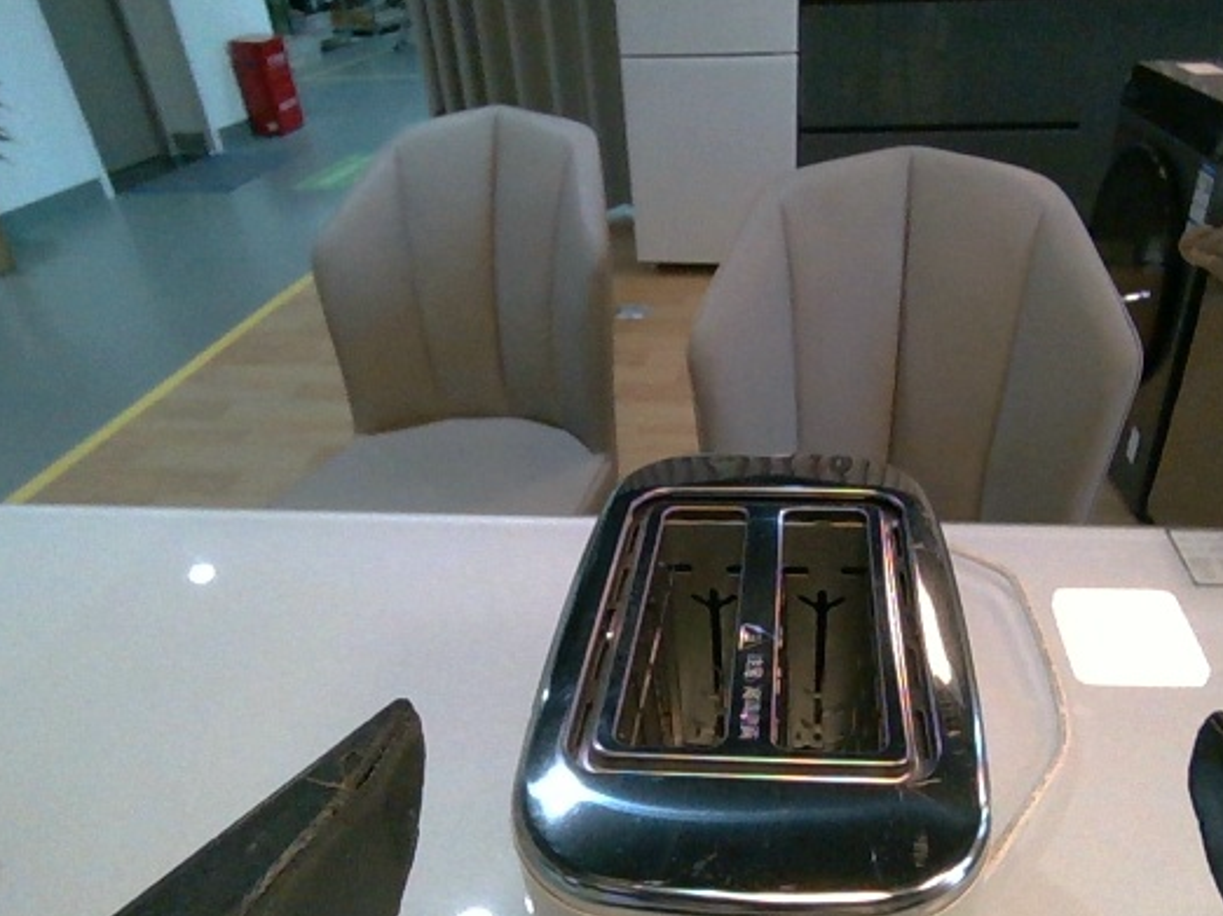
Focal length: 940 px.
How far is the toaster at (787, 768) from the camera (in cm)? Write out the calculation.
Physical size ~ 14.9 cm
Opposite edges: (518, 768), (985, 768)
Size in the image = 985 - 518 = 467 px
Depth = focal length * physical size / size in the image = 940 * 14.9 / 467 = 30.0 cm
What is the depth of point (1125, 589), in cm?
68.3
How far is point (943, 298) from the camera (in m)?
1.054
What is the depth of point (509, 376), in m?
1.483
